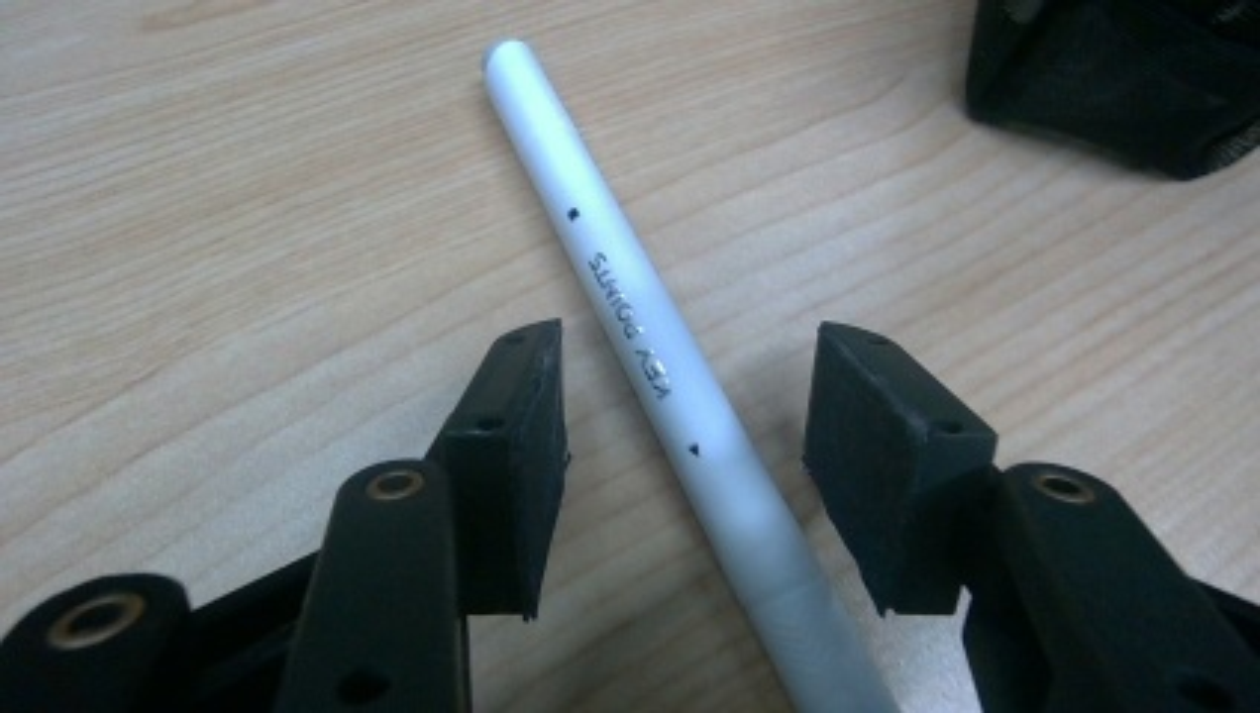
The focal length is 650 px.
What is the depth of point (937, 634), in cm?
9.7
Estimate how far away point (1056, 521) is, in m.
0.06
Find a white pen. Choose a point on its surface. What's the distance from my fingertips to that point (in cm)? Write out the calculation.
Where the fingertips would meet: pixel (685, 399), depth ≈ 11.4 cm
White pen: pixel (806, 631), depth ≈ 8.0 cm
Ahead = object depth - fingertip depth = 8.0 - 11.4 = -3.4 cm
Right of the fingertips ≈ 1.2 cm
Down from the fingertips ≈ 2.7 cm
Distance = √(ahead² + right² + down²) = √((-3.4)² + 1.2² + 2.7²) = 4.5 cm
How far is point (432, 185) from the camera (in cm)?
13.1
